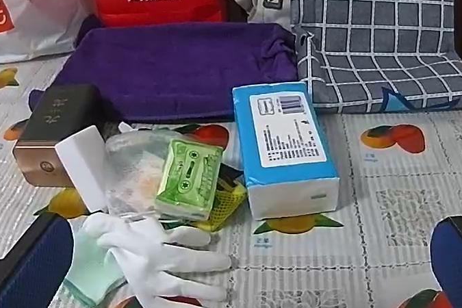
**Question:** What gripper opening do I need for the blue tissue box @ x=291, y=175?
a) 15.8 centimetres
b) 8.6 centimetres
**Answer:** b

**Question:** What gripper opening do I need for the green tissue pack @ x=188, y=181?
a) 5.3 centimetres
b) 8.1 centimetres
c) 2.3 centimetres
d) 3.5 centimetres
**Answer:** a

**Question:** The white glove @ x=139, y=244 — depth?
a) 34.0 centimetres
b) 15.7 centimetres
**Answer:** a

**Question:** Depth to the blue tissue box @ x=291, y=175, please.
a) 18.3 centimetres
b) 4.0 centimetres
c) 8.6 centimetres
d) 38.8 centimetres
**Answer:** d

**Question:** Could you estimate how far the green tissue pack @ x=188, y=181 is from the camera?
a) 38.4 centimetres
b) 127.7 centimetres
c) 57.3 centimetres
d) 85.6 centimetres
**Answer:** a

